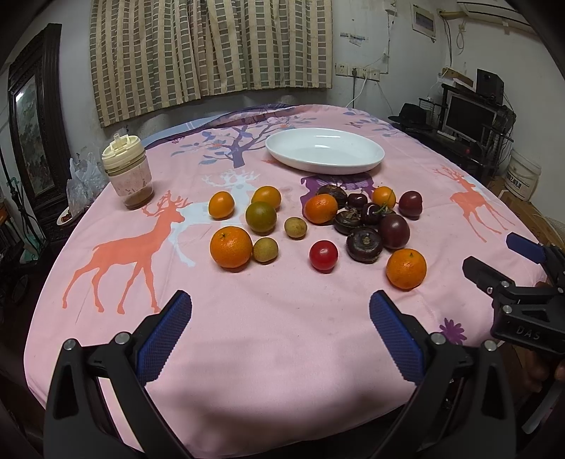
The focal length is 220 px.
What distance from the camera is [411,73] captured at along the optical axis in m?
1.06

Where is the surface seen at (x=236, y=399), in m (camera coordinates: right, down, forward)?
(-0.031, 0.122, 0.122)

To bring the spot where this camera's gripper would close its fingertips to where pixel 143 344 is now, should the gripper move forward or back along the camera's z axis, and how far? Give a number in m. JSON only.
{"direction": "back", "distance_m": 0.069}

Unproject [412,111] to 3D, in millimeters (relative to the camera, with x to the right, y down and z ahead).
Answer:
(872, -790, 1061)

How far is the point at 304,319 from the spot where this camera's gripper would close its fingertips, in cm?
6.5

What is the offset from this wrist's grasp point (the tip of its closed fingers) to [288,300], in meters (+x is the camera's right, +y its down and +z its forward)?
(0.009, 0.028, 0.064)

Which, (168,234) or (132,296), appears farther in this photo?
(168,234)

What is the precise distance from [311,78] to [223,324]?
1.28 meters

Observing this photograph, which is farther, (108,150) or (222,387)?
(108,150)

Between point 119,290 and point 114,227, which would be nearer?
point 119,290

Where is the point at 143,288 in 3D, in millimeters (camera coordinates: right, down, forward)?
(-152, 62, 204)

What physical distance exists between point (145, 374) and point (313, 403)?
0.12m

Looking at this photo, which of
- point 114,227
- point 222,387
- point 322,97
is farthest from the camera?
point 322,97

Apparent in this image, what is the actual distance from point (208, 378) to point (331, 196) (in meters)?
0.24

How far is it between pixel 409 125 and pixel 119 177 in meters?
1.50

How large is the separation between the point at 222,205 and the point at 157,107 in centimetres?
112.3

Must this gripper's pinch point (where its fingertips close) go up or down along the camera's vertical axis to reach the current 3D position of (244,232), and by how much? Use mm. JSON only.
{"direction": "up", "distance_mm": 35}

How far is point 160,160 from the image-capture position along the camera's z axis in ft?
1.57

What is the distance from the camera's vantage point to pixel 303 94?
1150mm

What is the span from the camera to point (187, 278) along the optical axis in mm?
215

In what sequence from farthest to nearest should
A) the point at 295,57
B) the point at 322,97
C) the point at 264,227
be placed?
the point at 322,97, the point at 295,57, the point at 264,227

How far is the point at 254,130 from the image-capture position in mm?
611

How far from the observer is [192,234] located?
0.889 feet

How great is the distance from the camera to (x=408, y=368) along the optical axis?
0.06 meters

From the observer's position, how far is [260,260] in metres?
0.23

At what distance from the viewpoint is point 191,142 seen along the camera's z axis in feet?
1.89

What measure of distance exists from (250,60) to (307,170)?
1.00 metres
